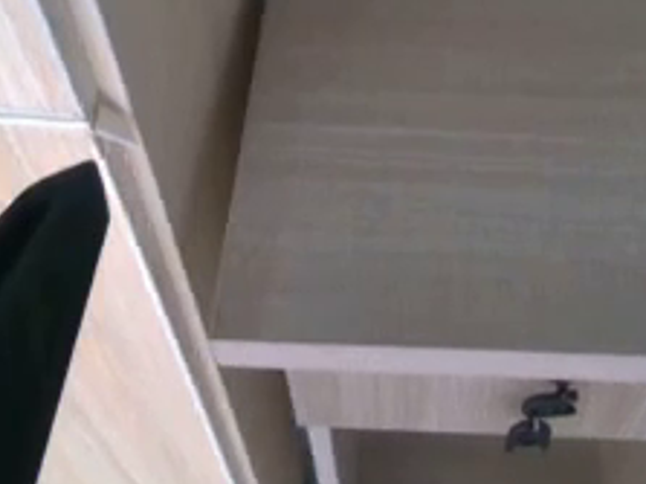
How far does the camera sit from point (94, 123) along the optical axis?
386 millimetres

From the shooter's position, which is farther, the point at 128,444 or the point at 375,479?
the point at 375,479

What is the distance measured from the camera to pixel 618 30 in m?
0.542

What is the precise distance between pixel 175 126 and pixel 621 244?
0.224 metres

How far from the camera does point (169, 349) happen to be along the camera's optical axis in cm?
54.8

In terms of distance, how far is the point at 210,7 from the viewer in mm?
500

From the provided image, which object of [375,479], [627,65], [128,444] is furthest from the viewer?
[375,479]

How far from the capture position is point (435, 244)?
0.471 m

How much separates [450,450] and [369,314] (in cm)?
59.8

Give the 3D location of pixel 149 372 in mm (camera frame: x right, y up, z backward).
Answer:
(-105, -78, -580)

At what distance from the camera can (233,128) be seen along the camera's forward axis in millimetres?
567

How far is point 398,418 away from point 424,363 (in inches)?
4.31

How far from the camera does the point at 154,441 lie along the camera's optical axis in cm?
68.3

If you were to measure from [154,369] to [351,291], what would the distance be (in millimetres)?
169

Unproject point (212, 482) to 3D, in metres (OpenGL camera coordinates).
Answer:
(-0.087, -0.185, -0.746)

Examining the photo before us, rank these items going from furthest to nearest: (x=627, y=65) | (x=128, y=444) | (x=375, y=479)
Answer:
(x=375, y=479) → (x=128, y=444) → (x=627, y=65)

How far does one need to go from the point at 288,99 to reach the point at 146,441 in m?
0.290

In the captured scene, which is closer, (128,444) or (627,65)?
(627,65)

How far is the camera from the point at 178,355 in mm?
551

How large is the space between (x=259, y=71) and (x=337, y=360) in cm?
17.5

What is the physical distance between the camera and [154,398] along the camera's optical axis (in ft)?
2.021

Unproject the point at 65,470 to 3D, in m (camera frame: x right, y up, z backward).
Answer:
(-0.206, -0.181, -0.775)
